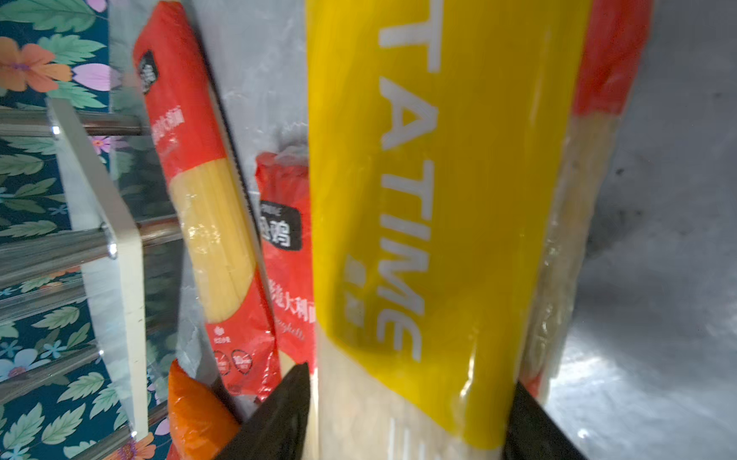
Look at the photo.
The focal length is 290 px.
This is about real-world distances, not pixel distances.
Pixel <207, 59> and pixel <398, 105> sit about 8.9 inches from each other.
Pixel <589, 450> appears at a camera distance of 4.1 inches.
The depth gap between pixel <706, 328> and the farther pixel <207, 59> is 6.0 inches.
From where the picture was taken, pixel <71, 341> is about 30.1 inches away.
